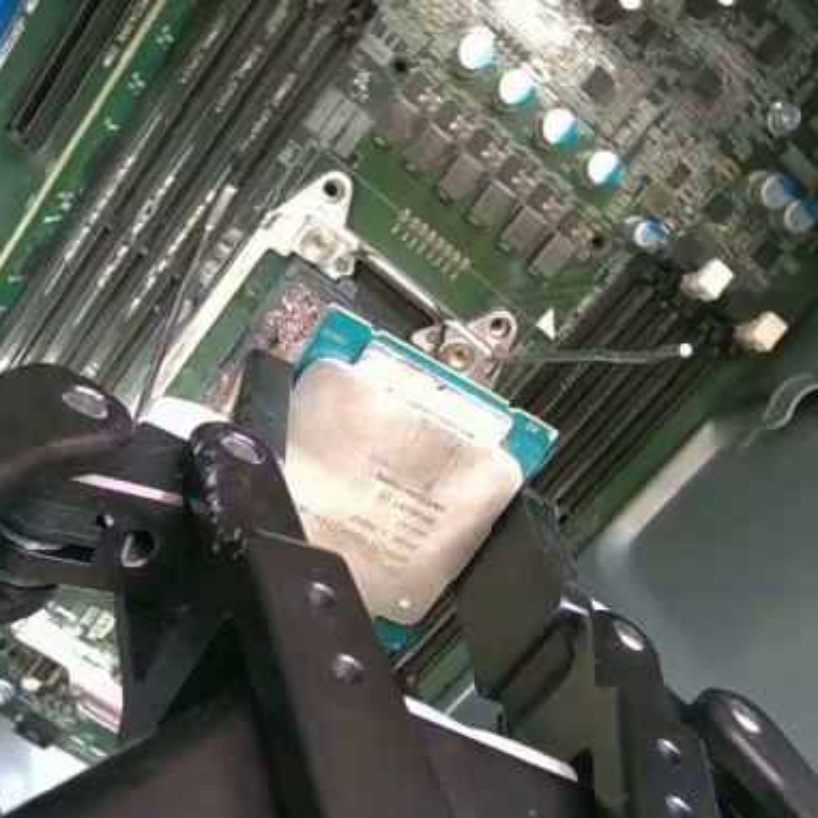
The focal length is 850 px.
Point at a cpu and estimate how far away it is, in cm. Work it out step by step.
Pixel: (404, 481)
Edges: (289, 395), (480, 544)
Size in the image = sqrt((480 - 289)**2 + (544 - 395)**2) = 242 px
Real size ~ 4.4 cm
Depth = focal length * real size / size in the image = 850 * 4.4 / 242 = 15.5 cm
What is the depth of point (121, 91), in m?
0.19
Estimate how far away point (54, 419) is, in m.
0.10
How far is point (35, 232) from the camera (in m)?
0.20
